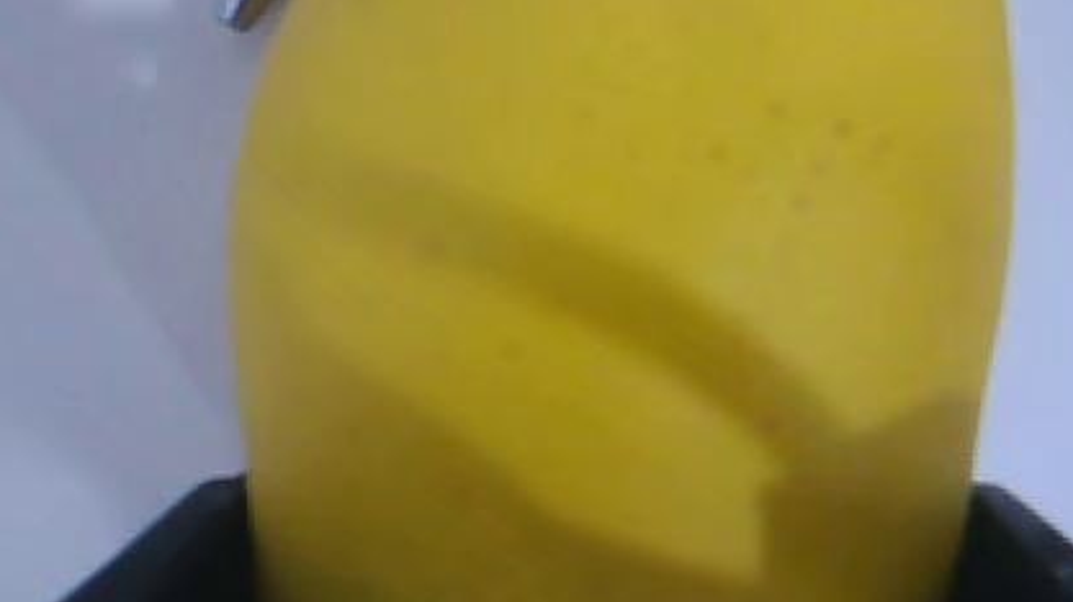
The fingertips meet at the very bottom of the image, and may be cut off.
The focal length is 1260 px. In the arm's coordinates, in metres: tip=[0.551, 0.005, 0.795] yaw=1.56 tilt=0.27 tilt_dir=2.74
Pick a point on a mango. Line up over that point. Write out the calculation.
Mango: pixel (618, 258)
Where the gripper would land: (594, 569)
Gap right in the picture ≈ -0.003 m
Gap up in the picture ≈ 0.035 m
Picture right, in the arm's axes = (cos(yaw), sin(yaw)) = (cos(1.56), sin(1.56)) = (0.011, 1.000)
Picture up, in the arm's axes = (-sin(yaw), cos(yaw)) = (-1.000, 0.011)
Move = gap right × picture right + gap up × picture up = -0.003 × (0.011, 1.000) + 0.035 × (-1.000, 0.011) = (-0.035, -0.003) m
New position = tip + move = (0.551, 0.005) + (-0.035, -0.003) = (0.516, 0.002) m
Length of the move = √((-0.035)² + (-0.003)²) = 0.035 m
Lined up before the move (within 0.02 m)? 0.035 ≥ 0.02, so no
